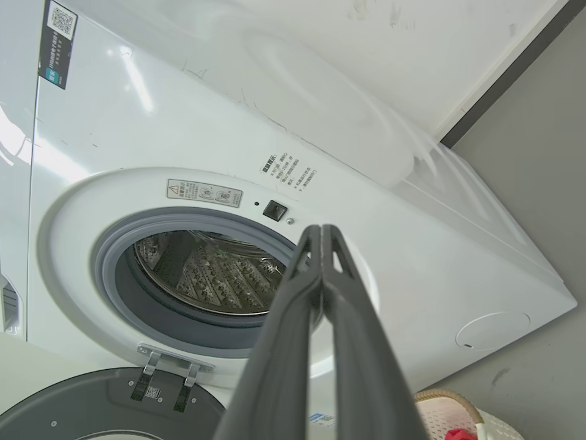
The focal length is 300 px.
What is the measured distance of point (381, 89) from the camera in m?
0.814

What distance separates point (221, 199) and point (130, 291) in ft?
0.933

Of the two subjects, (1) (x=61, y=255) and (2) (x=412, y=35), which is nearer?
(1) (x=61, y=255)

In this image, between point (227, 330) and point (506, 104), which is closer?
point (227, 330)

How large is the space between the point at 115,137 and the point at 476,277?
443 millimetres

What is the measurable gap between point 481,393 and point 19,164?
745 millimetres

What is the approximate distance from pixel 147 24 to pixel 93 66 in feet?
0.207

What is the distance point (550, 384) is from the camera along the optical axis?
0.415 meters

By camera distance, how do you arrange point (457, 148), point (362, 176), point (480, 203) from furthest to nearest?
point (457, 148), point (480, 203), point (362, 176)

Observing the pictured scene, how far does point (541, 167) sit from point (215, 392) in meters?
0.818

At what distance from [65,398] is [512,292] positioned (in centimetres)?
69.9

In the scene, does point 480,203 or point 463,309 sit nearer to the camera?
point 463,309

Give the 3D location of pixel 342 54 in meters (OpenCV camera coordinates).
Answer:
(0.128, -0.436, 0.774)

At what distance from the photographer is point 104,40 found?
0.243 metres

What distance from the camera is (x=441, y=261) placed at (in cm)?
36.2

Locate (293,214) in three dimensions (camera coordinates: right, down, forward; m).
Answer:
(0.000, -0.007, 0.356)

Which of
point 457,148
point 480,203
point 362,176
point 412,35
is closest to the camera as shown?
point 362,176

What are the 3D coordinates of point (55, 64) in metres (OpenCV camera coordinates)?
(-0.199, -0.131, 0.259)

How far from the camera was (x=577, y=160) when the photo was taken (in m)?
0.515

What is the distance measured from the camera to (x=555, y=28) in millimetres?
655

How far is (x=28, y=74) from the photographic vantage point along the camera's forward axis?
266 millimetres

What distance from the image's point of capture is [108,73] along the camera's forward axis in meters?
0.259

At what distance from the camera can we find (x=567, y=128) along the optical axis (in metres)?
0.558
